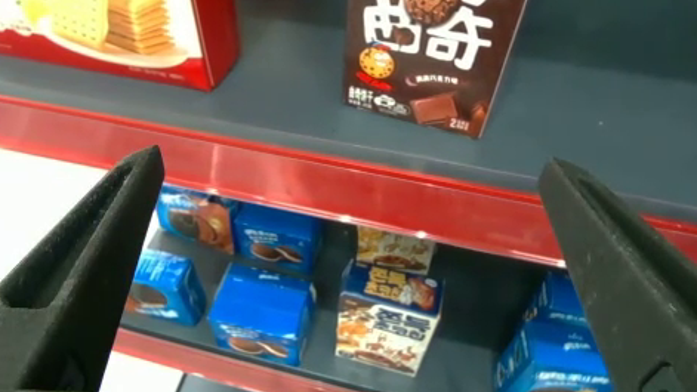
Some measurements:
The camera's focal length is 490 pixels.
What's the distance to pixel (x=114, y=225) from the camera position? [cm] 9.4 centimetres
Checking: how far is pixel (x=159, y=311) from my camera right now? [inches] 23.2 inches
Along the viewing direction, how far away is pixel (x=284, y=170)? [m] 0.288 metres
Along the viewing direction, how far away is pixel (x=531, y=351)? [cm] 49.7 centimetres
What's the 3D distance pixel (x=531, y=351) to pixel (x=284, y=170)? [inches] 13.7 inches
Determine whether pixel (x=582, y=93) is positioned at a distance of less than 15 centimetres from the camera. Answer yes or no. no
